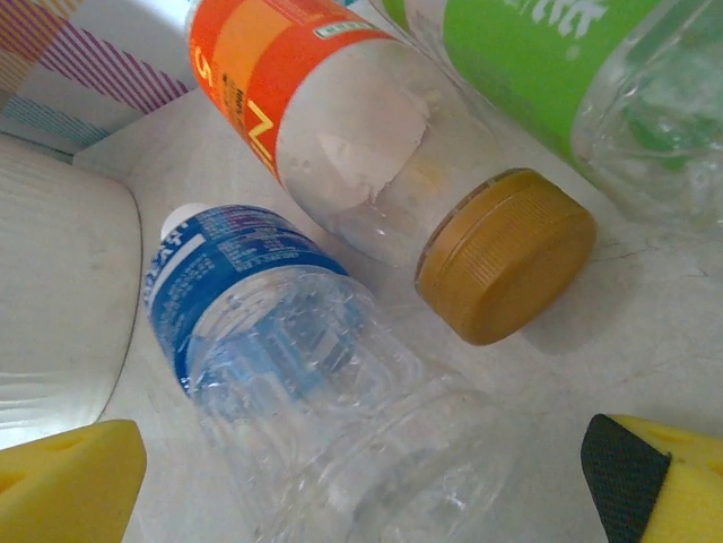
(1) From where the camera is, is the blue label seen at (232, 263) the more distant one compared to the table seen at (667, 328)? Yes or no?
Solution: Yes
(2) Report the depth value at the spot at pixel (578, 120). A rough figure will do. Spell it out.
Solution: Seven centimetres
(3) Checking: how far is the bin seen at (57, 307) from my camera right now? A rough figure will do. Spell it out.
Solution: Twenty-seven centimetres
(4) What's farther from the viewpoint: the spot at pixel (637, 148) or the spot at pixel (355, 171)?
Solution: The spot at pixel (355, 171)
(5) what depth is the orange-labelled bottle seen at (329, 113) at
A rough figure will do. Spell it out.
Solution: Eleven centimetres
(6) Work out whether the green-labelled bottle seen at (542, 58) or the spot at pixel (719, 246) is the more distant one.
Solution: The spot at pixel (719, 246)
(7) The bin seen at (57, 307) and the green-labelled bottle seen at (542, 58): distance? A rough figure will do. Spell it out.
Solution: Thirty centimetres
